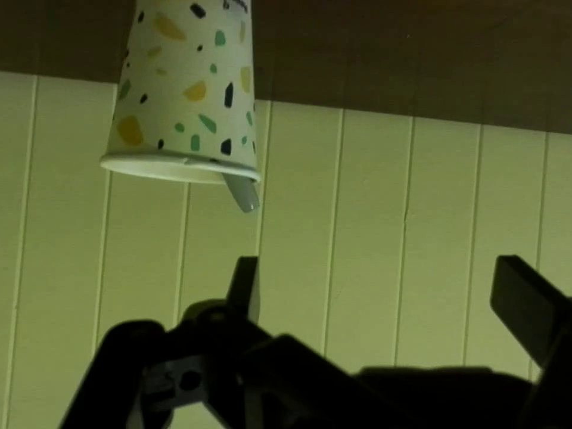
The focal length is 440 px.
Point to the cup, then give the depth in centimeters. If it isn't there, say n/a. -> (186, 90), 21.2 centimetres
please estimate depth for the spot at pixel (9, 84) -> Maybe 45.9 centimetres.
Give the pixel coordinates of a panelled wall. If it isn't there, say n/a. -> (366, 209)
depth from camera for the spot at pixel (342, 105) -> Roughly 47.4 centimetres.
